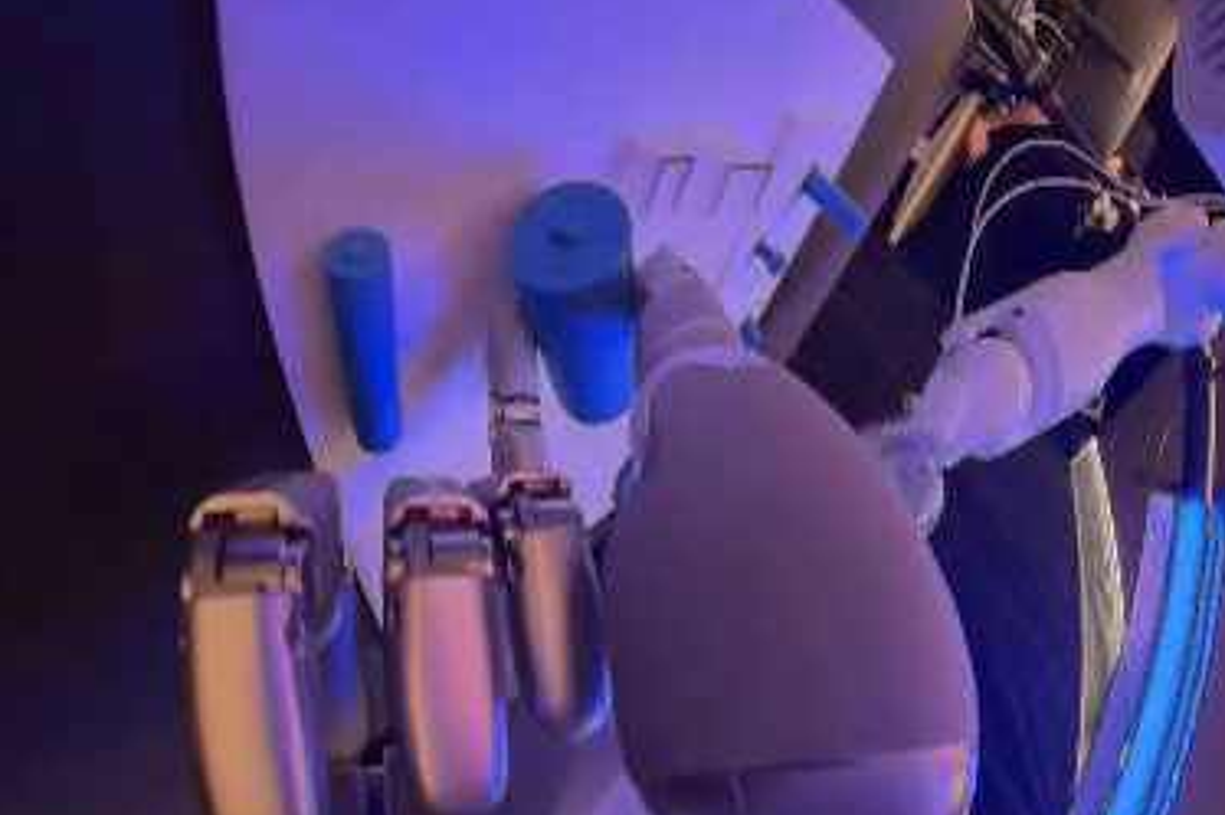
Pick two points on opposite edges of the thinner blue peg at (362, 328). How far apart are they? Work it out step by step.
Actual size ≈ 4.8 cm
Edge pixels: (355, 230), (371, 452)
Size in pixels = sqrt((371 - 355)^2 + (452 - 230)^2) = 223 px
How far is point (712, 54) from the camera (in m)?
0.13
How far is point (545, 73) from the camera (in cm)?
9.6
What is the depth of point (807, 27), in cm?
15.4
